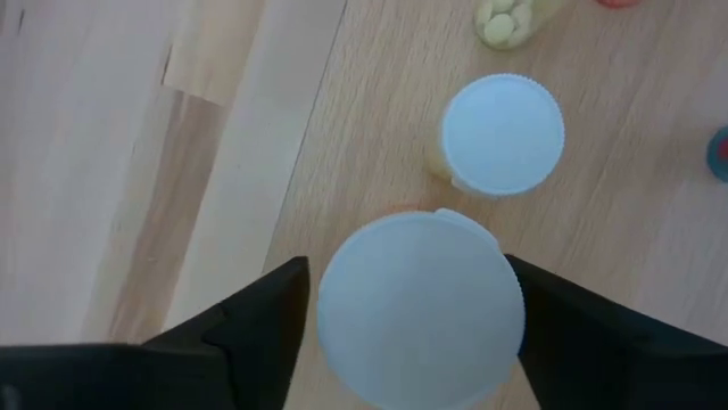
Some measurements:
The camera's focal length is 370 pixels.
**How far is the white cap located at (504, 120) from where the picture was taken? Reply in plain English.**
Roughly 7.8 cm.

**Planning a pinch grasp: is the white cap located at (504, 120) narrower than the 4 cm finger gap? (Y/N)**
Y.

